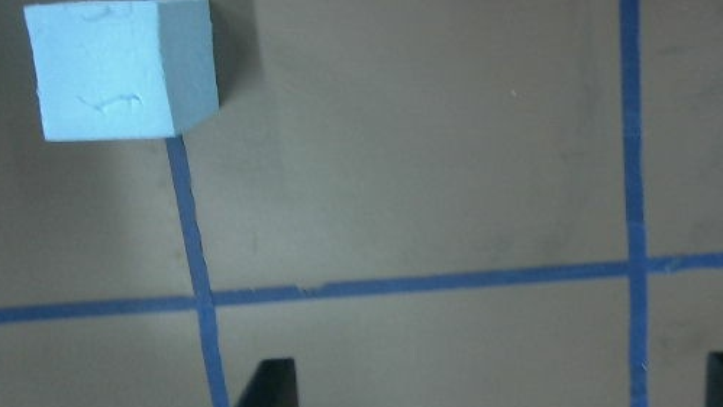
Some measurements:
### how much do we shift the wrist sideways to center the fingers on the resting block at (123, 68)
Maybe 15.3 cm left.

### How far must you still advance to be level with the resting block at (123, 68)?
About 14.0 cm along the axis.

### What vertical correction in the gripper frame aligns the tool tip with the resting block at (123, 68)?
It's 6.8 cm up.

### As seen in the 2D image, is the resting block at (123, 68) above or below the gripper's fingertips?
The resting block at (123, 68) appears above the gripper's fingertips in the 2D image.

